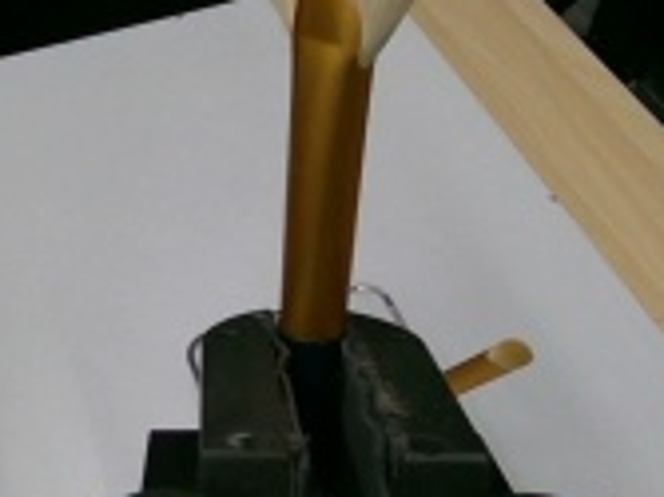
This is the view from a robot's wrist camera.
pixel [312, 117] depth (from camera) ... 8.6 centimeters
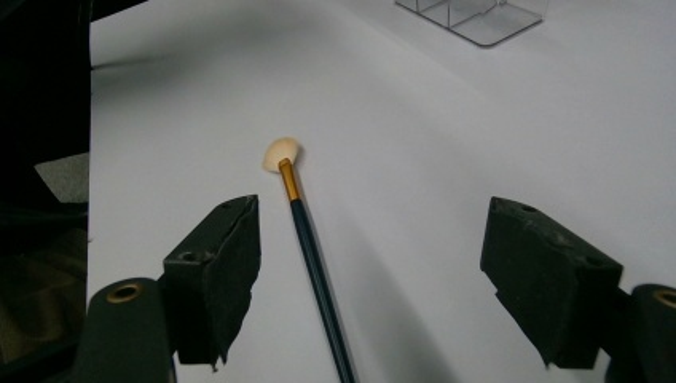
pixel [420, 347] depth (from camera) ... 13.9 centimeters
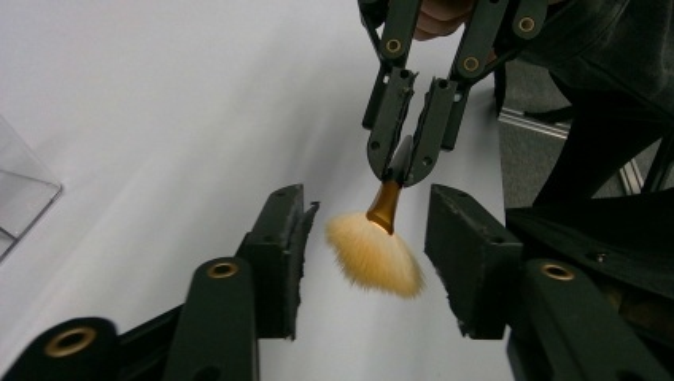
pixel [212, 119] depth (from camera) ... 27.8 centimeters
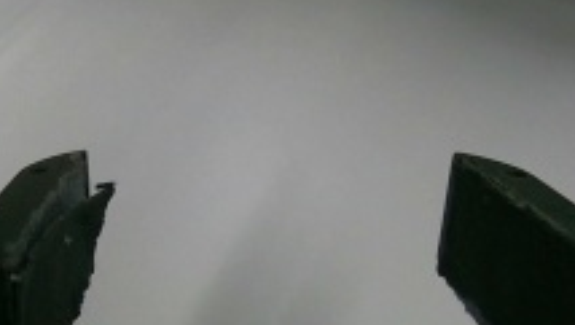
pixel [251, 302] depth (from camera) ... 19.1 centimeters
